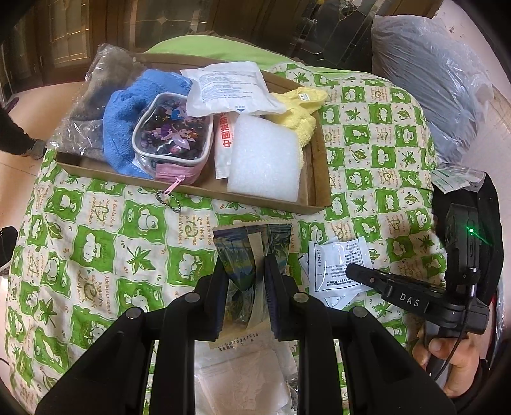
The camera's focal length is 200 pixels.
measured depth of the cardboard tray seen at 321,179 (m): 0.22
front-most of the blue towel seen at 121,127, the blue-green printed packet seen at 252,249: blue-green printed packet
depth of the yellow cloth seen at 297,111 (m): 0.21
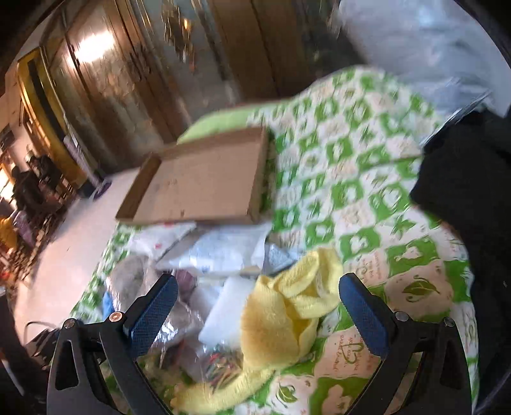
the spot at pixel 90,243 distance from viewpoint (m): 1.23
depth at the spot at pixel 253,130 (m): 0.36
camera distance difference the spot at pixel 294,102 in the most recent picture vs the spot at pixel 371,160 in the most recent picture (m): 0.12
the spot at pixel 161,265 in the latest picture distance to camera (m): 0.21
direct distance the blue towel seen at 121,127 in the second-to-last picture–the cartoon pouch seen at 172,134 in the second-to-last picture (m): 0.05
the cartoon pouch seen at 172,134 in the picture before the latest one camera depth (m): 0.16
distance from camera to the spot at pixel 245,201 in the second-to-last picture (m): 0.20
